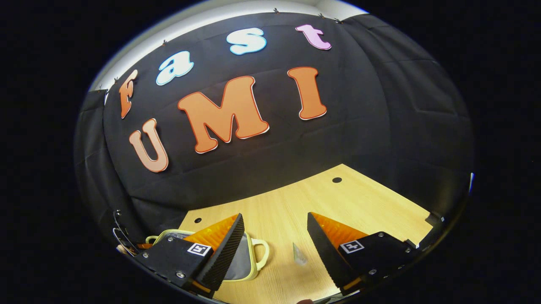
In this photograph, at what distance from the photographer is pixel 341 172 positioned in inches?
27.17

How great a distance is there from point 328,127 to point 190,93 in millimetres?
694

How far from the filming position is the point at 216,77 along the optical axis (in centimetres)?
46.4

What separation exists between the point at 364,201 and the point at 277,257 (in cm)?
41.5

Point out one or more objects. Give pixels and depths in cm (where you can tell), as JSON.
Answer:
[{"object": "tube", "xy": [299, 255]}, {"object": "table", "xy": [359, 202], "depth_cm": 43.9}, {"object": "suitcase", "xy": [249, 261]}]

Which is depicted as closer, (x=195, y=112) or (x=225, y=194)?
(x=195, y=112)

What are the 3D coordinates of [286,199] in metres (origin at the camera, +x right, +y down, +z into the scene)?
(0.078, 0.247, 0.633)

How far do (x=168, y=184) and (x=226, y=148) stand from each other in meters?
0.45

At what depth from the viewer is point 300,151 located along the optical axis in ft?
2.21

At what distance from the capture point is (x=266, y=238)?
43.1cm

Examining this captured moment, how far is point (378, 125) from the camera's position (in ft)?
1.92

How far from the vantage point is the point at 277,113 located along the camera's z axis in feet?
1.90

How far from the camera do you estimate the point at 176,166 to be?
579mm

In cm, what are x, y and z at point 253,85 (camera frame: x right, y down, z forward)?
(-7.5, -34.0, 50.8)

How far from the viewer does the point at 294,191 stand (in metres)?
0.68

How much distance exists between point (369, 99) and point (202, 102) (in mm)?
862

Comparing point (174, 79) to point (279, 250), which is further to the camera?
point (174, 79)
